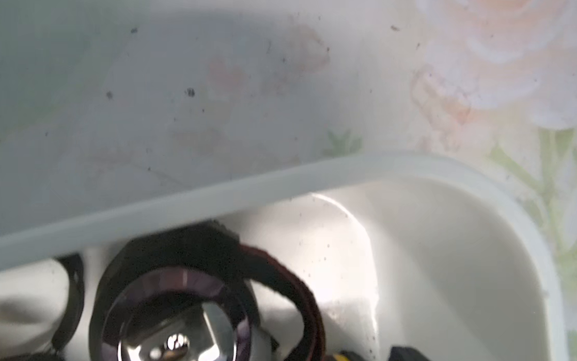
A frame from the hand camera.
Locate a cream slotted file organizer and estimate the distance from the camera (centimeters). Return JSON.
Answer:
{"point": null, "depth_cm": null}
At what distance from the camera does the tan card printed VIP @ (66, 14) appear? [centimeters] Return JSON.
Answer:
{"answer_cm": null}
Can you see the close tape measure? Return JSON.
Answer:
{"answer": false}
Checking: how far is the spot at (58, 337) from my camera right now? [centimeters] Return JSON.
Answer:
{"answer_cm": 11.9}
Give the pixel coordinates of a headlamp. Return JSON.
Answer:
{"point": [177, 353]}
